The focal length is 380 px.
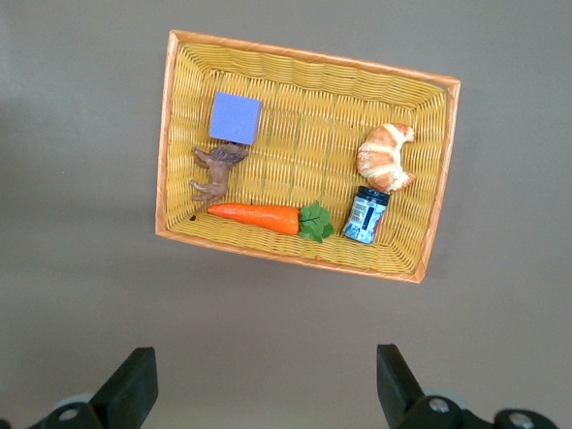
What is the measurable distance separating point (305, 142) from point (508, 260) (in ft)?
1.202

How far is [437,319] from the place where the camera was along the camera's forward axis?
596 mm

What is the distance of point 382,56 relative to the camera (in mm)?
544

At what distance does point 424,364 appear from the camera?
0.609m

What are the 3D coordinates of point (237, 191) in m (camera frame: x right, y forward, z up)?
(-0.076, 0.584, 0.036)

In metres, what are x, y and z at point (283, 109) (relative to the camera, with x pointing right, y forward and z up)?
(-0.003, 0.561, 0.157)

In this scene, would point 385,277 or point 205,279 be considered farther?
point 205,279

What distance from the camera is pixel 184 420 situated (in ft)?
2.120

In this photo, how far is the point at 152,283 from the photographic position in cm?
61.3

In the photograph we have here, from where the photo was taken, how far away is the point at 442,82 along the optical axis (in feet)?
1.593

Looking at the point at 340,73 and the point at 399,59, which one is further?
the point at 399,59

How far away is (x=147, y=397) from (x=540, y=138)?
2.035ft

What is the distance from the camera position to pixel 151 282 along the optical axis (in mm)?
613

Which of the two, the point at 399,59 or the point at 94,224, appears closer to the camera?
the point at 399,59

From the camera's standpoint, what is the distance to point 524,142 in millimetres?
550

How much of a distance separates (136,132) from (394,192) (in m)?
0.407

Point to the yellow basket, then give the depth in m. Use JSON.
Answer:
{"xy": [310, 55], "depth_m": 0.484}

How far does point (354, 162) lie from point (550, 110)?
0.974 feet
